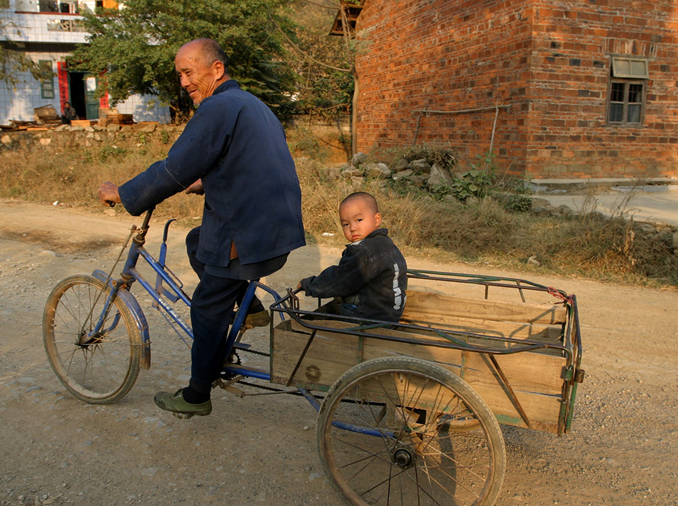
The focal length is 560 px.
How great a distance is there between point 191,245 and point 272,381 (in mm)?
902

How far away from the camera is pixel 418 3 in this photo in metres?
13.6

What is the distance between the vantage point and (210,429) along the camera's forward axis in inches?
120

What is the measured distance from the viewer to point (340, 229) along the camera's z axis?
7.90 m

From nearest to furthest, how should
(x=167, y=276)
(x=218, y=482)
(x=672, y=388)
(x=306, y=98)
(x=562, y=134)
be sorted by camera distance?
(x=218, y=482), (x=167, y=276), (x=672, y=388), (x=562, y=134), (x=306, y=98)

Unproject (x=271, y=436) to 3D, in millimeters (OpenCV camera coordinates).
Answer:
(-363, 993, 3010)

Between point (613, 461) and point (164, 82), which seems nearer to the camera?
point (613, 461)

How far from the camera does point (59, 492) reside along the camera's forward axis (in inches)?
98.0

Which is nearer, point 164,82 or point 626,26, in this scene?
point 626,26

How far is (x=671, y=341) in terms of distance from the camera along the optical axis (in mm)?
4469

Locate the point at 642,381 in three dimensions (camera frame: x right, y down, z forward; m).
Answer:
(2.08, 0.88, 3.80)

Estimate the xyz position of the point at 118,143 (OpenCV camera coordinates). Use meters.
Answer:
(-5.92, -2.94, 14.90)

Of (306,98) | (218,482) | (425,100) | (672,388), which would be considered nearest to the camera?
(218,482)

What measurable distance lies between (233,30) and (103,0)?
34.1ft

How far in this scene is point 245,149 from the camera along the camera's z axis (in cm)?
253

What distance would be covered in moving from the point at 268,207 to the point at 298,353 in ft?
2.26

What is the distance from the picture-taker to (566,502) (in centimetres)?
251

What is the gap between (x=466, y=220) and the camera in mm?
7672

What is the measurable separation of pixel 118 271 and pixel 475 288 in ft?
13.5

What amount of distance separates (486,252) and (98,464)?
18.4 ft

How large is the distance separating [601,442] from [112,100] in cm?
1657

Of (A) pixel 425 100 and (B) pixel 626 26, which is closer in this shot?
(B) pixel 626 26

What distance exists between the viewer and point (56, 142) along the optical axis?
14680mm
